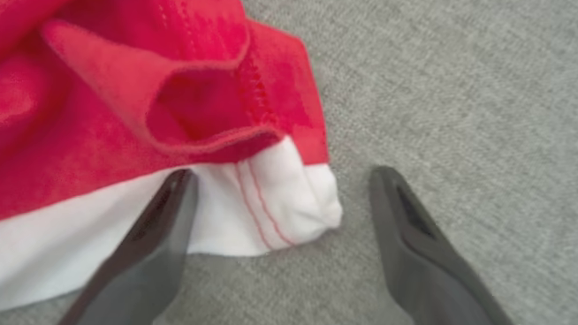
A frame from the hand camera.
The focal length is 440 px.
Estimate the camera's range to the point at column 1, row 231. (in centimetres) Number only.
8.5
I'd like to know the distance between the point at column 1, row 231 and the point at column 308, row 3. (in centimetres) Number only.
8.8
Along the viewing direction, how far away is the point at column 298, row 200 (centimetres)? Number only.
9.1
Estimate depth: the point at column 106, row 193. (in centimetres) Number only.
9.1
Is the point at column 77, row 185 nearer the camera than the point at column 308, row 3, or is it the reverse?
point at column 77, row 185
